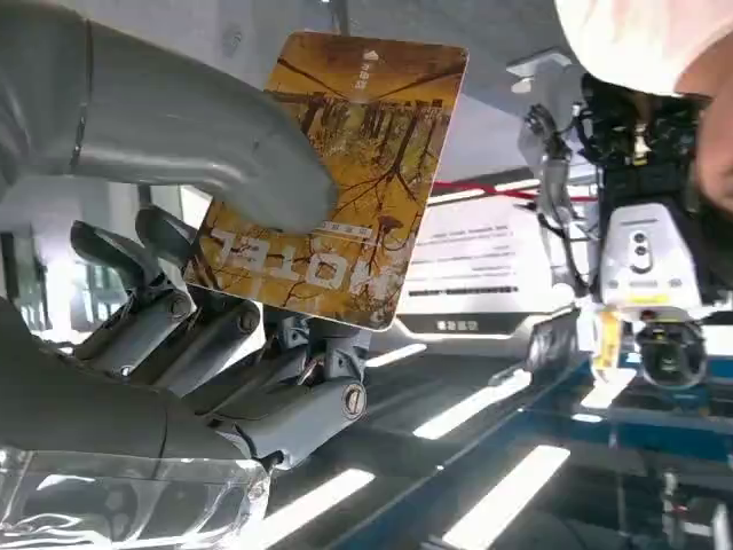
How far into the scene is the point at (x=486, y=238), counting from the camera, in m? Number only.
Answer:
7.15
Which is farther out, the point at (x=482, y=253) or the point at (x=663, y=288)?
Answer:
point at (x=482, y=253)
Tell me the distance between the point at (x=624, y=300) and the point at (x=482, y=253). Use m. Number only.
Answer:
5.54
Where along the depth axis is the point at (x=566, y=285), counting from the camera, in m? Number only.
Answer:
1.94
